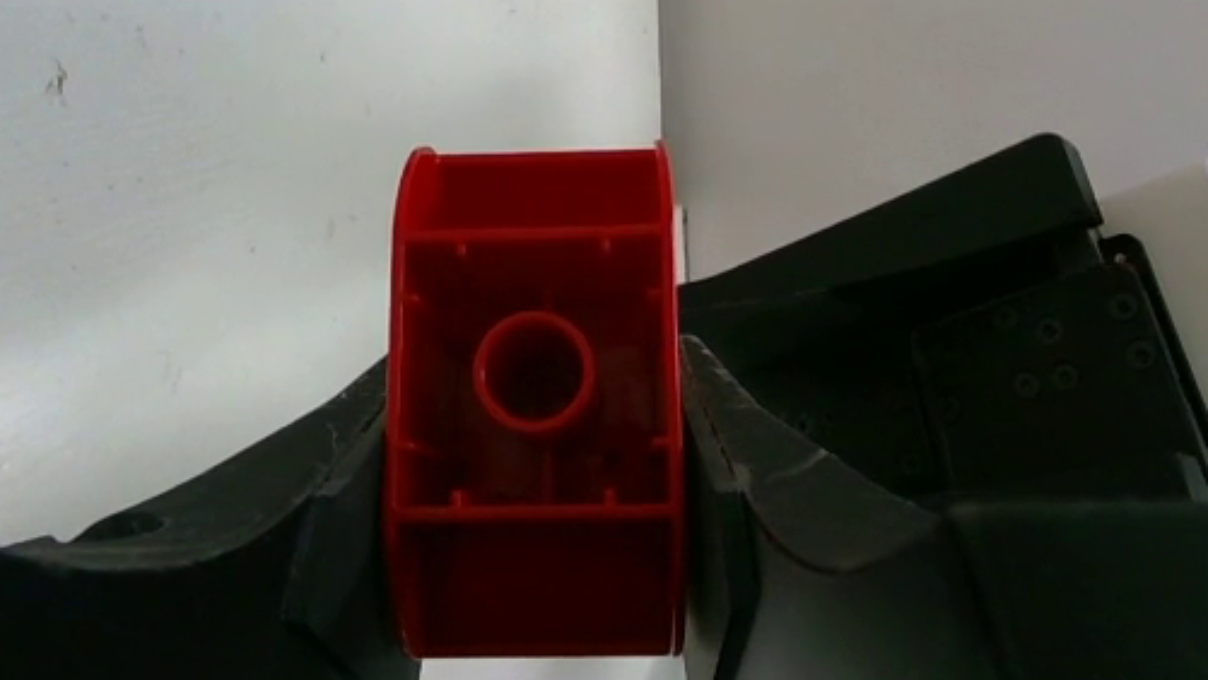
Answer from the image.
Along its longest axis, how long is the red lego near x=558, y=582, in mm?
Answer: 62
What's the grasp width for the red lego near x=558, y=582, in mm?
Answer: 33
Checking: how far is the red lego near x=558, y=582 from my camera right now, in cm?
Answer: 10.9
